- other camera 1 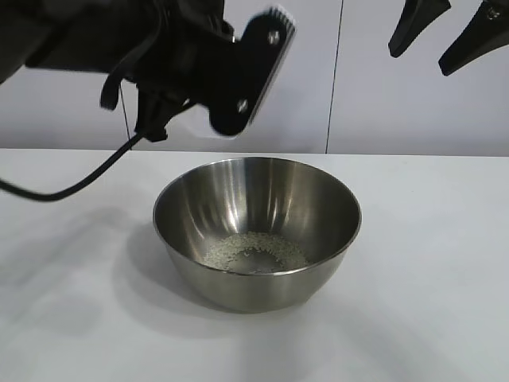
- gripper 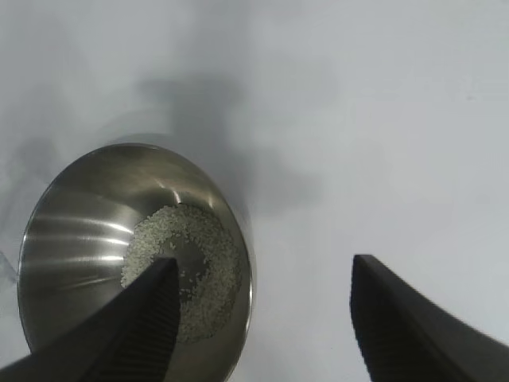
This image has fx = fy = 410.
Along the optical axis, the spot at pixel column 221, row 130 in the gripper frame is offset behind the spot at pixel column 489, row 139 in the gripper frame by 4.4 centimetres.
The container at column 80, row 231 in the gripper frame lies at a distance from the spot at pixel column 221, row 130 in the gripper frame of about 11.0 centimetres.
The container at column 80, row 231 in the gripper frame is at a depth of 25.9 centimetres.
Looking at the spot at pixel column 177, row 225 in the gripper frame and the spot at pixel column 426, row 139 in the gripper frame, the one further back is the spot at pixel column 177, row 225 in the gripper frame.
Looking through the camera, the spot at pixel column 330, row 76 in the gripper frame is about 25.5 centimetres away.
